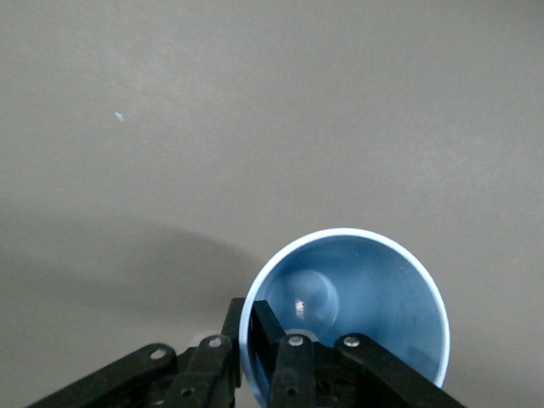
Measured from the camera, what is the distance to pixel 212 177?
27.7cm

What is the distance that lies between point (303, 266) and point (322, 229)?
7.7 cm

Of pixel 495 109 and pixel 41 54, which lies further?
pixel 495 109

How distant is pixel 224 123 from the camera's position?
0.903 feet

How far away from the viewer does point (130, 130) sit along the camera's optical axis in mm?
270

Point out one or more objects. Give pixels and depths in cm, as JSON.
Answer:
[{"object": "cup", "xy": [357, 298], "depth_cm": 19.2}]

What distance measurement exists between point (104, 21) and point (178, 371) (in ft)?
0.908

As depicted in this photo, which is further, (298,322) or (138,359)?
(298,322)

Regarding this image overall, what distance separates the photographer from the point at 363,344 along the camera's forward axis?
0.112 meters

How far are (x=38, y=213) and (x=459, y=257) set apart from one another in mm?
365

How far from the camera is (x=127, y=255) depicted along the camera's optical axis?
27.5 centimetres

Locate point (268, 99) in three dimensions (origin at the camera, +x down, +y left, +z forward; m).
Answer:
(-0.091, 0.005, 0.277)

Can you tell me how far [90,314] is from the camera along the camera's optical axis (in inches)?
10.85

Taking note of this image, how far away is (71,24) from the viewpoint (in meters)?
0.262

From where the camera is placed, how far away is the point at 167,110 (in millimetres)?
271

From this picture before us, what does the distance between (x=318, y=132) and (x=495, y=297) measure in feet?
0.730

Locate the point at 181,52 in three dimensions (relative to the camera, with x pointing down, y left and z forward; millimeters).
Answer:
(-128, 77, 269)

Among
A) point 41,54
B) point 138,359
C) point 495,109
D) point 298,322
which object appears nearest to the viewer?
point 138,359
